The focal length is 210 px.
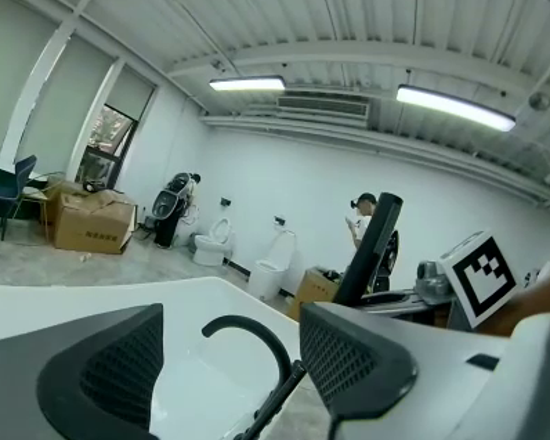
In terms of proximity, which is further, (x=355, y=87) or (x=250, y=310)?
(x=355, y=87)

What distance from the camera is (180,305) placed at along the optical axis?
968mm

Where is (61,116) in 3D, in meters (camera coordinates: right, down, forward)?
(-2.886, -1.426, 1.750)

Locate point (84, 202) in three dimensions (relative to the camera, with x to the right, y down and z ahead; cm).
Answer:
(-207.6, -16.6, 171.5)

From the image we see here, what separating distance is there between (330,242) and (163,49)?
3841mm

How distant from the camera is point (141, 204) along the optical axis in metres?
3.232

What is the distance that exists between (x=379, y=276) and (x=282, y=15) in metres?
2.606

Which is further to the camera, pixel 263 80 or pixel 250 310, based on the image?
pixel 263 80

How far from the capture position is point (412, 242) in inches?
106.52

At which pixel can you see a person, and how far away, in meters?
(364, 219), 2.067 meters

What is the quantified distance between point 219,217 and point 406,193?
3085 mm

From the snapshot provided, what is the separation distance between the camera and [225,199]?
3749 mm

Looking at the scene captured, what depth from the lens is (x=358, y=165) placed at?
309.9 cm

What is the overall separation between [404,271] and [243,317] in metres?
2.991

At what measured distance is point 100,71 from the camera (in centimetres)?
196.6

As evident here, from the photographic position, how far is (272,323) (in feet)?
3.519

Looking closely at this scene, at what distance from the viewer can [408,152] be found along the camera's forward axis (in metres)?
2.746

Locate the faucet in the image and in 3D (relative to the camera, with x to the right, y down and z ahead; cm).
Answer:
(263, 331), at (-1.6, 19.9, 35.3)
